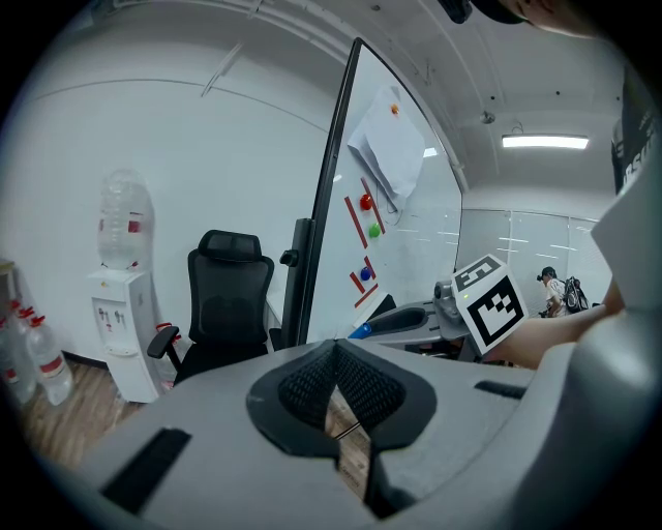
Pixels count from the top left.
How far away from the viewer does the point at (396, 174) sit?
=> Roughly 12.3 inches
Check: the point at (211, 282) nearer than 15 inches to camera? Reply YES or NO.
=> NO
distance from the point at (440, 248) to the point at (411, 149)?
=> Roughly 19.2 inches
Camera distance of the point at (372, 303)?
=> Roughly 13.5 inches
Looking at this photo, would you say the point at (440, 248) is nearer to the camera than the point at (411, 149)? Reply YES or NO.
=> NO
